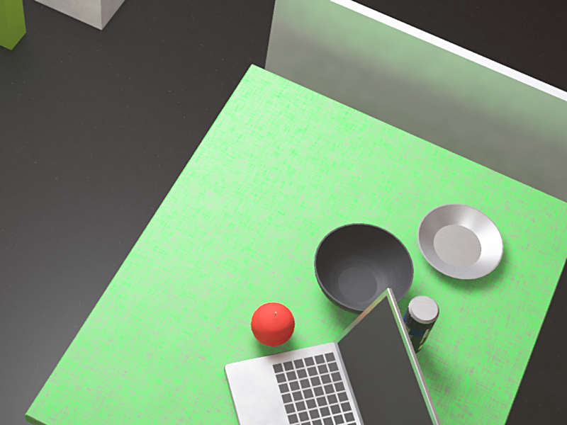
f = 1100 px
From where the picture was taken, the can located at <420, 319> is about 185cm away.
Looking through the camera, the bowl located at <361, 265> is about 204cm away.
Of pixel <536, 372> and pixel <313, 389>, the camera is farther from pixel <536, 372>.
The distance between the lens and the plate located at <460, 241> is 209cm.
